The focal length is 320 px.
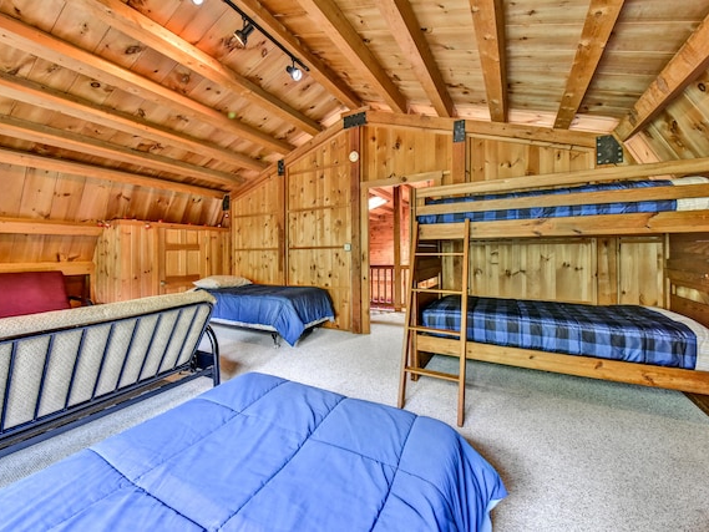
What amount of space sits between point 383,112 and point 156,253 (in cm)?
409

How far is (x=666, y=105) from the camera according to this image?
246 cm

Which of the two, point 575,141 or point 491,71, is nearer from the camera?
point 491,71

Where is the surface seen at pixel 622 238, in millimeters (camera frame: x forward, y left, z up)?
(3343, -2654, 272)

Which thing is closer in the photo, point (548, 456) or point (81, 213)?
point (548, 456)

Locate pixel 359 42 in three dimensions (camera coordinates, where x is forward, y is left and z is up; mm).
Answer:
(2780, -36, 1915)

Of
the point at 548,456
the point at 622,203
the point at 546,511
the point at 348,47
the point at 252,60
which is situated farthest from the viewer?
the point at 252,60

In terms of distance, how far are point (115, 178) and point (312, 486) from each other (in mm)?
4951

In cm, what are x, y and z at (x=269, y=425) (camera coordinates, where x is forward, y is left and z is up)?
(118, 32, -59)

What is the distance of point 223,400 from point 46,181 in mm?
4433

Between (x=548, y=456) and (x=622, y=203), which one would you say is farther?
(x=622, y=203)

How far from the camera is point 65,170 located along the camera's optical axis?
3.79m

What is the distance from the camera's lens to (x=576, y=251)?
11.6 feet

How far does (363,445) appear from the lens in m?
1.10

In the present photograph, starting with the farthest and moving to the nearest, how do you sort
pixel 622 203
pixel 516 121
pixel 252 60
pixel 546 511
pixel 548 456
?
pixel 516 121 → pixel 252 60 → pixel 622 203 → pixel 548 456 → pixel 546 511

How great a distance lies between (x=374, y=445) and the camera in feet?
3.61

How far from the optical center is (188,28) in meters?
2.67

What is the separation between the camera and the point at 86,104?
313 centimetres

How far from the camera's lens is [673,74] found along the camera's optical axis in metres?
2.15

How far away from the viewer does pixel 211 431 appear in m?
1.14

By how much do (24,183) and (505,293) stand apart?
230 inches

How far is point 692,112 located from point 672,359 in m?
1.68

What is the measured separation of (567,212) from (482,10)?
143cm
